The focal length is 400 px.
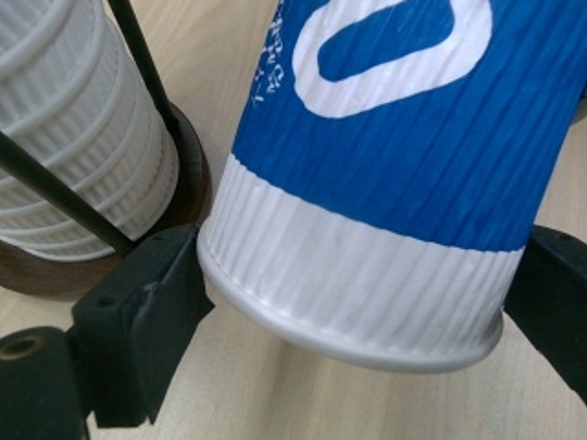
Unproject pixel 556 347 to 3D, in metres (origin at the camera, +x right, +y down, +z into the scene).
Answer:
(0.054, 0.026, 0.078)

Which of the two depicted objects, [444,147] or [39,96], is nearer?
[444,147]

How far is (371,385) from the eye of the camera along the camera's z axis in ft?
0.524

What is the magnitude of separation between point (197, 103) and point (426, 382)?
0.573ft

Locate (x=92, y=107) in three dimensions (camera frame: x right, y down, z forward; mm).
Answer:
(-56, -32, 115)

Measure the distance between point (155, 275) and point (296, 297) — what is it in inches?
1.03

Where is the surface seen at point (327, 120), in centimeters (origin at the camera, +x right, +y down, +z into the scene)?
(0.6, -1.6, 6.5)

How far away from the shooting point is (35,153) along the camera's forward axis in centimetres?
10.8

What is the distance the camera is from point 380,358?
71mm

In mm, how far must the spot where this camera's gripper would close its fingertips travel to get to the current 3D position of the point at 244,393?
84

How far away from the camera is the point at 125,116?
0.131 m

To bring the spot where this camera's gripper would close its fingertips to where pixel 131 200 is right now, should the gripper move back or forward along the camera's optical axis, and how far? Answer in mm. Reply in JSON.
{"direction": "forward", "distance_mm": 37}

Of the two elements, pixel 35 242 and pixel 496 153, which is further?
pixel 35 242

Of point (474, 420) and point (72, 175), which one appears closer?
point (72, 175)

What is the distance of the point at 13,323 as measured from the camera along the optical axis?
0.550 feet

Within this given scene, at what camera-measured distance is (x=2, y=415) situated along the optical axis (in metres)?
0.050

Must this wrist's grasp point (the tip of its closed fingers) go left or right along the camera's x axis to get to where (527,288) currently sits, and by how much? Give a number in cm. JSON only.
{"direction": "right", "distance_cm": 3.7}

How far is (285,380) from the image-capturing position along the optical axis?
0.527 feet

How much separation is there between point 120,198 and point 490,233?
0.402 ft

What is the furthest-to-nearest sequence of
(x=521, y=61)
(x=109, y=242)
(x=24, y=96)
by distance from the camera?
(x=109, y=242) → (x=24, y=96) → (x=521, y=61)

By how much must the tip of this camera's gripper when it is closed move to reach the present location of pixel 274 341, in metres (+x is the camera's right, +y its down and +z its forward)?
(-0.024, 0.043, 0.054)

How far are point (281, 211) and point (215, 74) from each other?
0.175m

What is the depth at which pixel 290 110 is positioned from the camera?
0.224 feet

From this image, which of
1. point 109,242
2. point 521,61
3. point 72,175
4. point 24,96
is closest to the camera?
point 521,61

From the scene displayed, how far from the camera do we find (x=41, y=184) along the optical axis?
0.106 metres

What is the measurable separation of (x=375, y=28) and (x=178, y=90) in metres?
0.177

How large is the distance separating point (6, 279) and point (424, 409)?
0.176 m
